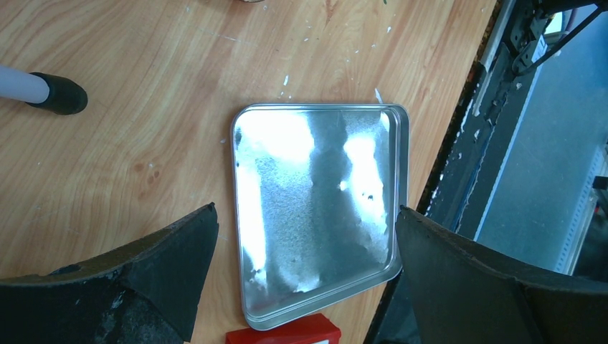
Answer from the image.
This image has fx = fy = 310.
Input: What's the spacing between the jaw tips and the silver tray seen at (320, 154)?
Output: 130 mm
